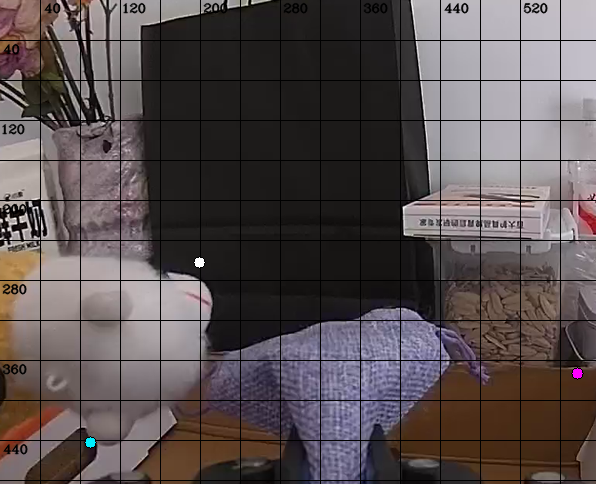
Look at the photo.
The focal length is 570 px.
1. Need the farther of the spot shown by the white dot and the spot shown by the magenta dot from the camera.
spot shown by the white dot
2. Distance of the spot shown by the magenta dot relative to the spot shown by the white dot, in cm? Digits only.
35.6
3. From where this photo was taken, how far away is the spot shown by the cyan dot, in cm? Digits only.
34.0
